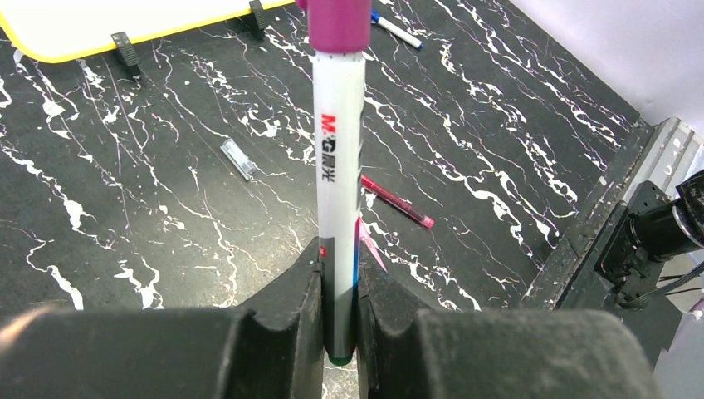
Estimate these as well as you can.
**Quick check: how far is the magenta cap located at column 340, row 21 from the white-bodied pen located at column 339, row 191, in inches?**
About 1.3 inches.

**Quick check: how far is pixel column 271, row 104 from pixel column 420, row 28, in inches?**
About 10.9 inches.

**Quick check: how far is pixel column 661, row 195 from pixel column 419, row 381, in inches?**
About 25.5 inches.

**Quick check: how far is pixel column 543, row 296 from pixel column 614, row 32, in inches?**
About 19.1 inches.

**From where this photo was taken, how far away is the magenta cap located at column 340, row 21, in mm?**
Around 60 millimeters.

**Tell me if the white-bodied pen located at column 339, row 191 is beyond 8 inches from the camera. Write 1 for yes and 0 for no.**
0

